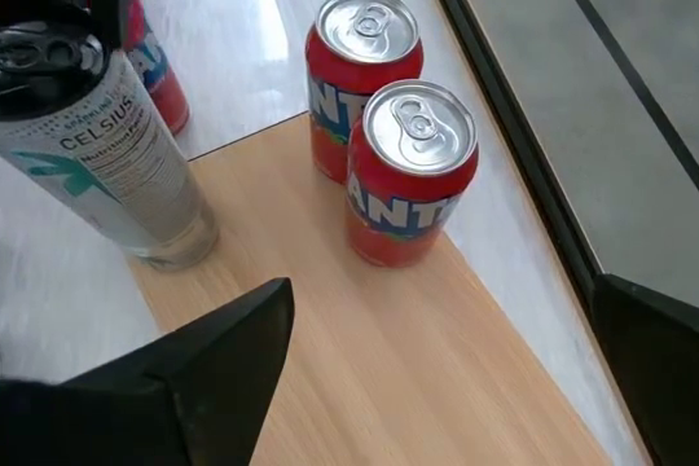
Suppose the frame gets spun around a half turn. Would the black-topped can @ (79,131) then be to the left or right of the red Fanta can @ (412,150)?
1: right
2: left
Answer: 1: right
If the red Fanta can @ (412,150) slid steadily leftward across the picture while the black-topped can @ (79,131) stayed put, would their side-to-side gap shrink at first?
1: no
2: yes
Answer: 2: yes
